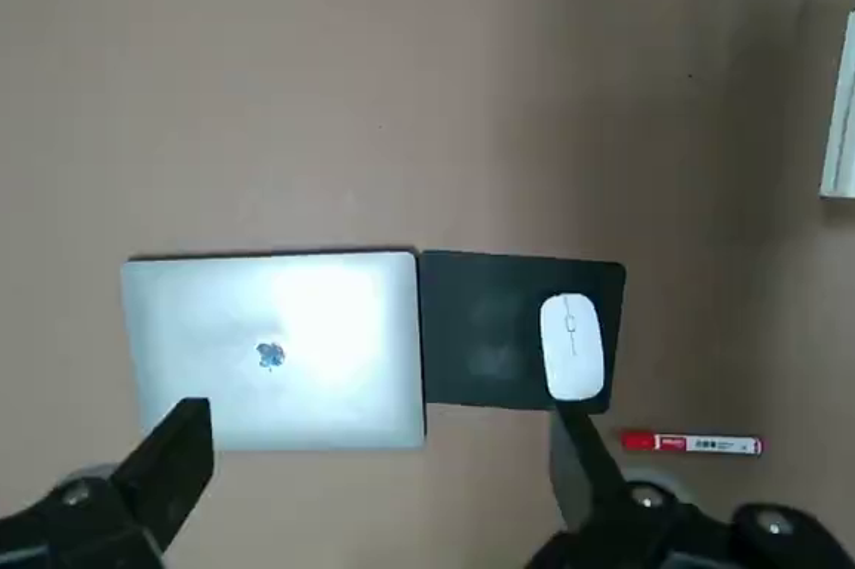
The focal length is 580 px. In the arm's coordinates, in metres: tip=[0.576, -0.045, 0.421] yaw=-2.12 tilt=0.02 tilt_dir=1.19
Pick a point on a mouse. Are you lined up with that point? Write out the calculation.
Mouse: pixel (572, 347)
Going straight down, the gripper lands at: (422, 217)
Offset right in the picture ≈ 0.148 m
Offset up in the picture ≈ -0.126 m
Picture right, in the arm's axes = (cos(yaw), sin(yaw)) = (cos(-2.12), sin(-2.12)) = (-0.522, -0.853)
Picture up, in the arm's axes = (-sin(yaw), cos(yaw)) = (0.853, -0.522)
Move = offset right × picture right + offset up × picture up = 0.148 × (-0.522, -0.853) + (-0.126) × (0.853, -0.522) = (-0.185, -0.060) m
Target = tip + move = (0.576, -0.045) + (-0.185, -0.060) = (0.391, -0.105) m
Distance to move = √((-0.185)² + (-0.060)²) = 0.194 m
Lined up (within 0.02 m)? 0.194 ≥ 0.02, so no
